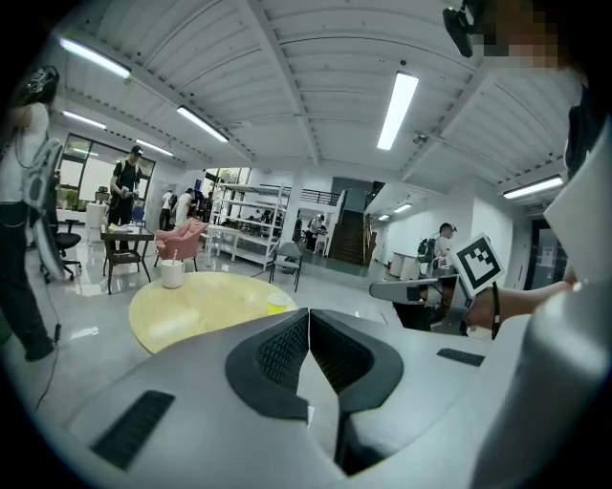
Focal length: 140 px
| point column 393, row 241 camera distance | 16.7 feet. |
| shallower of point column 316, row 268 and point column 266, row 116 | Point column 266, row 116. |
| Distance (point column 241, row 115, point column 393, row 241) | 19.5 feet. |
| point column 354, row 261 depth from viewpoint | 13.9 feet. |
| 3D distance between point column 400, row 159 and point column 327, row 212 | 8.0 feet. |
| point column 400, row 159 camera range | 7.9 feet. |
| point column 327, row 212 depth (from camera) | 14.3 feet. |
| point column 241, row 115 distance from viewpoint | 6.6 feet. |
